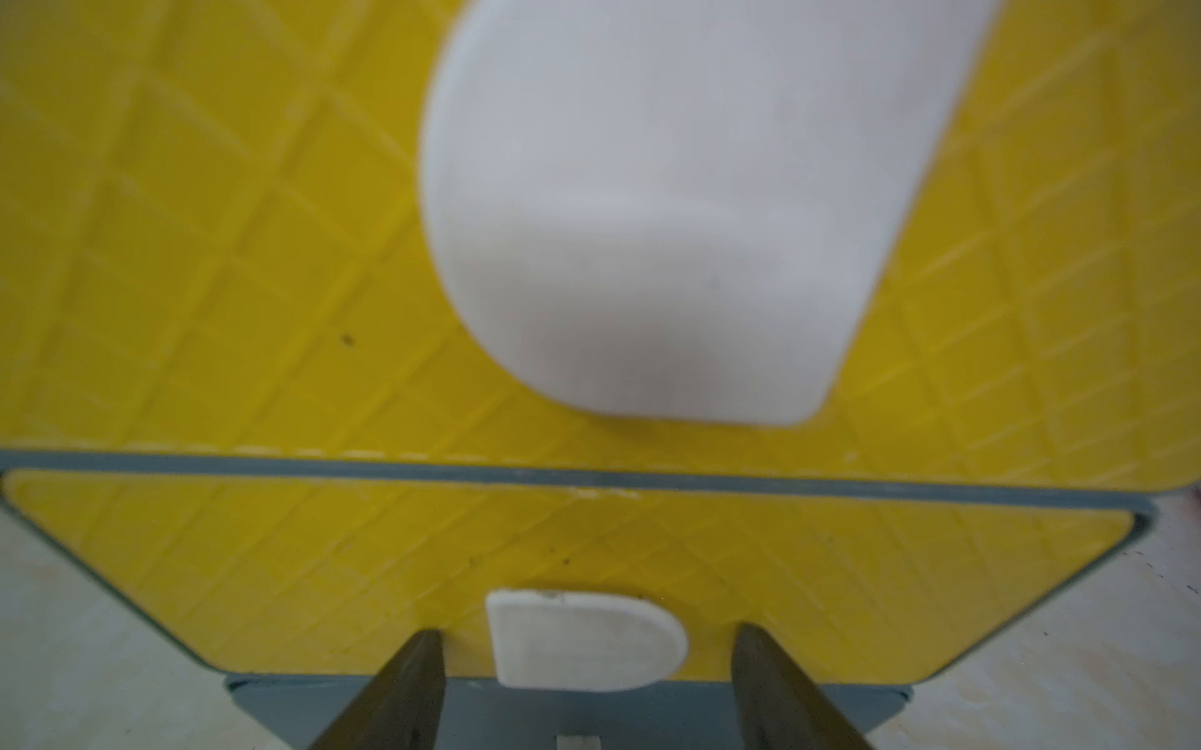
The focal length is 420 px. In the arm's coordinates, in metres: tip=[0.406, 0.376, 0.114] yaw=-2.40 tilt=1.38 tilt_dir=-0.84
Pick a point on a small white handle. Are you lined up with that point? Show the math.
Small white handle: at (586, 642)
Spot straight below the gripper: (595, 637)
Error right in the picture ≈ -0.002 m
Error up in the picture ≈ -0.004 m
Picture right, in the arm's axes = (cos(yaw), sin(yaw)) = (cos(-2.40), sin(-2.40)) = (-0.737, -0.675)
Picture up, in the arm's axes = (-sin(yaw), cos(yaw)) = (0.675, -0.737)
Move = error right × picture right + error up × picture up = -0.002 × (-0.737, -0.675) + (-0.004) × (0.675, -0.737) = (-0.001, 0.004) m
Goal = tip + move = (0.406, 0.376) + (-0.001, 0.004) = (0.405, 0.380) m
Length of the move = √((-0.001)² + 0.004²) = 0.004 m
Lined up (within 0.02 m)? 0.004 < 0.02, so yes
